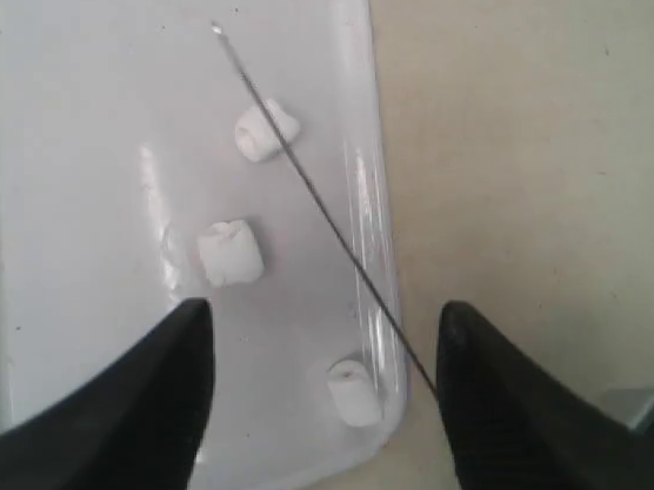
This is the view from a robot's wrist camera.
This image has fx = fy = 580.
Which way should you move, and how far in each direction, so you point directly at the thin metal skewer? A rough figure will do.
Left by 48 mm, then up by 41 mm.

Is the white tray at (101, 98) within 40 mm of the gripper's line of approach?
No.

What's the z-distance of the thin metal skewer from the camera? A rough figure will do.
About 271 mm.

If we only count the gripper's forward direction, how far is the white tray from the fingertips? A rough figure will do.
About 132 mm.

